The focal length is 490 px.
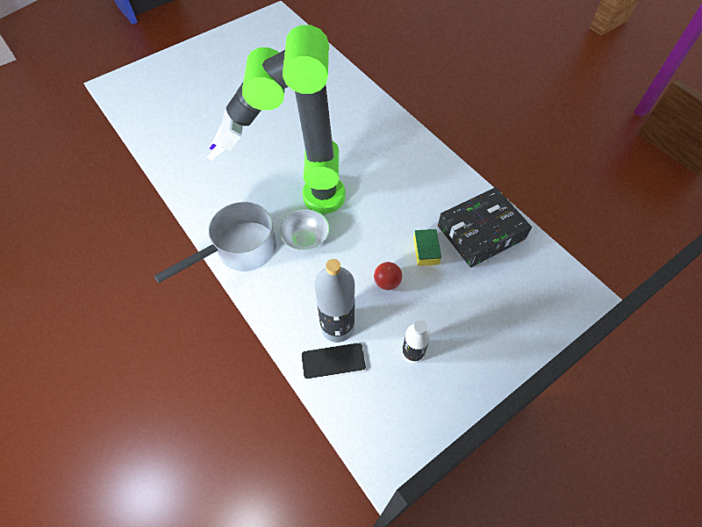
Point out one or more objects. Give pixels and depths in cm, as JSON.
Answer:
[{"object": "bowl", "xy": [304, 230], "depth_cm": 142.1}, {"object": "box", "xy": [483, 227], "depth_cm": 135.2}, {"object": "sponge", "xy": [426, 247], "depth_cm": 134.8}, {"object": "bottle", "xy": [416, 342], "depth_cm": 111.9}]

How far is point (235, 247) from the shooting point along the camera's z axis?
4.571 feet

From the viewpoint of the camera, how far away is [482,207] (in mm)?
1385

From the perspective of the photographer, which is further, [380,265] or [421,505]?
[421,505]

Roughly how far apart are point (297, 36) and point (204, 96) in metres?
0.785

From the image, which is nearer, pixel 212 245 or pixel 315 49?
pixel 315 49

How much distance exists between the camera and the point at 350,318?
1.163 metres

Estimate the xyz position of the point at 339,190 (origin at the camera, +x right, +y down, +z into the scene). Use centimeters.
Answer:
(-3.5, -21.6, 145.7)

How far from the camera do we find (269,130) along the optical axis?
1.631m

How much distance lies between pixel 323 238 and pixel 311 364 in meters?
0.365

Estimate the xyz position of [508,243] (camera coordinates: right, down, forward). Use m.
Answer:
(0.434, -0.054, 1.361)

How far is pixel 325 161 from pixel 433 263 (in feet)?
1.324

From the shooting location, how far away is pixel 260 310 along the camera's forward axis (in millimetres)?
1297

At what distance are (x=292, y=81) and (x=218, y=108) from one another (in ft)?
2.358

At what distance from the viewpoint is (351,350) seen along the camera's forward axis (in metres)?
1.231

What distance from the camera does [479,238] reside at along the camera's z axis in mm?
1333

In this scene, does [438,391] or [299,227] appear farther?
[299,227]

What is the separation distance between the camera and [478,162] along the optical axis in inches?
108.09
